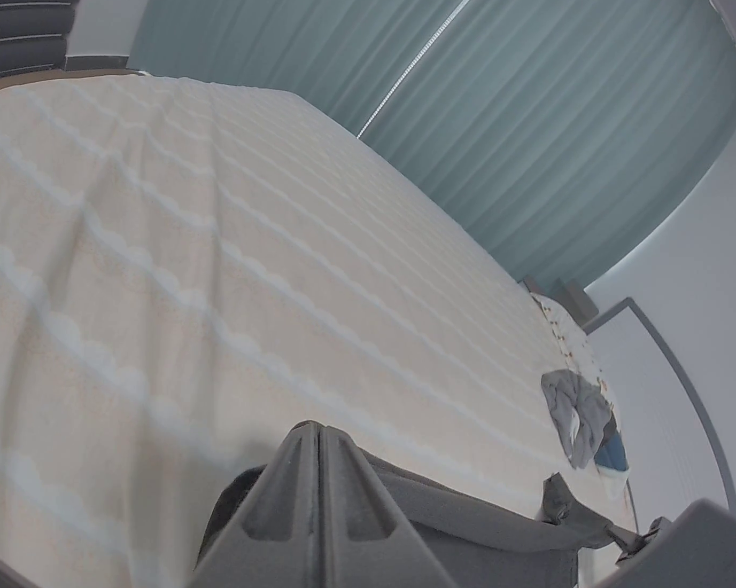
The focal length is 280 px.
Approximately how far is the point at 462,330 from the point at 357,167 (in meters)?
0.499

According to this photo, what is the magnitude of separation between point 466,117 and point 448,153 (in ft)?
0.667

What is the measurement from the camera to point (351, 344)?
270mm

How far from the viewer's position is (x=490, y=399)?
1.310 feet

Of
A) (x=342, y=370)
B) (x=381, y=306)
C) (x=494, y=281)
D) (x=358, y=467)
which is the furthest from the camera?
(x=494, y=281)

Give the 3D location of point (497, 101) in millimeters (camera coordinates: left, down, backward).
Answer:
(-665, -918, -1147)

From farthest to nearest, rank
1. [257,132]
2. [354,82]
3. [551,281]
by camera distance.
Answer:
1. [551,281]
2. [354,82]
3. [257,132]

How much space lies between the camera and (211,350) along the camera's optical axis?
16.7cm

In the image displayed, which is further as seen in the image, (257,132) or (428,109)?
(428,109)

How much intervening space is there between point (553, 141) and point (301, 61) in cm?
134.1

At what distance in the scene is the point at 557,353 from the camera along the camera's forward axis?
0.994 meters

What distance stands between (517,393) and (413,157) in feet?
4.047

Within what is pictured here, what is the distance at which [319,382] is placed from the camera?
21.7cm

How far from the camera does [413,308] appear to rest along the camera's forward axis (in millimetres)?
403

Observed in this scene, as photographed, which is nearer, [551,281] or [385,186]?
[385,186]

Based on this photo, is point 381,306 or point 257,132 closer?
point 381,306

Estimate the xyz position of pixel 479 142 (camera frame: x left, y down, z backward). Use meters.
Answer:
(-0.583, -0.752, -1.273)

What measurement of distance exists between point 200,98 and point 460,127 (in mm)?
1232

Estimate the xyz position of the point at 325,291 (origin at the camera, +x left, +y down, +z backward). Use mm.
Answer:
(45, -3, -291)

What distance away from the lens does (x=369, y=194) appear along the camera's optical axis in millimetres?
618

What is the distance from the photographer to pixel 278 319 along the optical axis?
8.90 inches

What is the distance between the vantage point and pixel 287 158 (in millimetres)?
455

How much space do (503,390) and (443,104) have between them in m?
1.318
